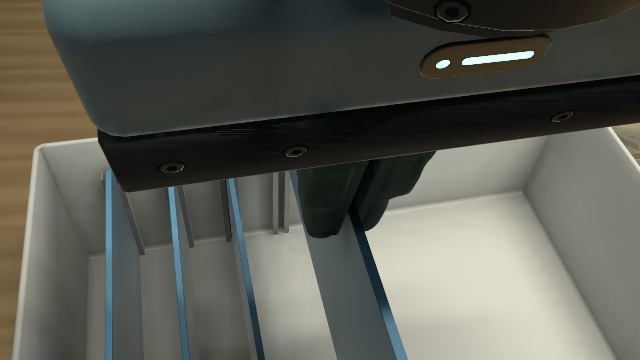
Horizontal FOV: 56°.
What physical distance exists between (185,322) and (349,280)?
0.315 feet

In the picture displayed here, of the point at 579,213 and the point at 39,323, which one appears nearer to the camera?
the point at 39,323

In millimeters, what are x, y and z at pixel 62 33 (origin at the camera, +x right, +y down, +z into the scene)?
(-28, -16, 65)

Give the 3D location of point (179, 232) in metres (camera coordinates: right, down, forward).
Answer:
(-0.068, 0.026, 0.290)

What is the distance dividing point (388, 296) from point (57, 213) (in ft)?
0.626

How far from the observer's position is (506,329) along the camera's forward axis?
34.8 cm

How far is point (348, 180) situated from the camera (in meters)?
0.153

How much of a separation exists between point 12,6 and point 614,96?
21.56 inches

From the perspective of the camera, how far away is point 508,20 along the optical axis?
6.4 cm

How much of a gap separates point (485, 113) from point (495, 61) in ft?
0.065

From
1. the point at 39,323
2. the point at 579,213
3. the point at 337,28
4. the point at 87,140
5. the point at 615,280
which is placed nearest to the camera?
the point at 337,28

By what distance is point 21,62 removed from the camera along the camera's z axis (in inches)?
18.88

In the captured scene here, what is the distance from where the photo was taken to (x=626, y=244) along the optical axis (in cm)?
31.8

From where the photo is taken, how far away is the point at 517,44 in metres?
0.082

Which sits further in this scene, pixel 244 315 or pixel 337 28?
pixel 244 315

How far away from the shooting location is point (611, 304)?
33.7cm

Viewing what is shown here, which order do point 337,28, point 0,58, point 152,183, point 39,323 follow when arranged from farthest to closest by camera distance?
point 0,58
point 39,323
point 152,183
point 337,28

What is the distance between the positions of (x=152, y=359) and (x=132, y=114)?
0.275 meters

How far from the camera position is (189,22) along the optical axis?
0.066m

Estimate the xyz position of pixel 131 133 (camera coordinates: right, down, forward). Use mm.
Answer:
(-27, -7, 85)

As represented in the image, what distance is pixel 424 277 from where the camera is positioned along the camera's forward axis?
14.47 inches

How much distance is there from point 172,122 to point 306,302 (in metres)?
0.281

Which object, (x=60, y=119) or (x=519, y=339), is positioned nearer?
(x=519, y=339)
